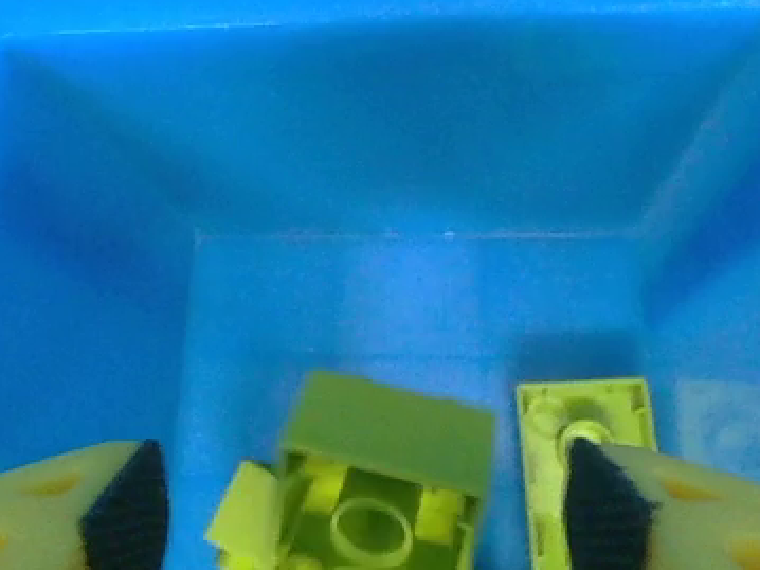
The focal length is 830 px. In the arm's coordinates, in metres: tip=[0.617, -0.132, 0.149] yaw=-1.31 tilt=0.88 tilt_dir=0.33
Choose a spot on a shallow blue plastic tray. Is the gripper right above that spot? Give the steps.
Shallow blue plastic tray: pixel (475, 179)
Going straight down, the gripper lands at: (379, 494)
Offset right in the picture ≈ 0.018 m
Offset up in the picture ≈ 0.073 m
Picture right, in the arm's axes = (cos(yaw), sin(yaw)) = (cos(-1.31), sin(-1.31)) = (0.258, -0.966)
Picture up, in the arm's axes = (-sin(yaw), cos(yaw)) = (0.966, 0.258)
Move = offset right * picture right + offset up * picture up = 0.018 * (0.258, -0.966) + 0.073 * (0.966, 0.258) = (0.075, 0.001) m
Target = tip + move = (0.617, -0.132) + (0.075, 0.001) = (0.692, -0.131) m
Length of the move = sqrt(0.075^2 + 0.001^2) = 0.075 m
Lined up (within 0.02 m)? 0.075 >= 0.02, so no
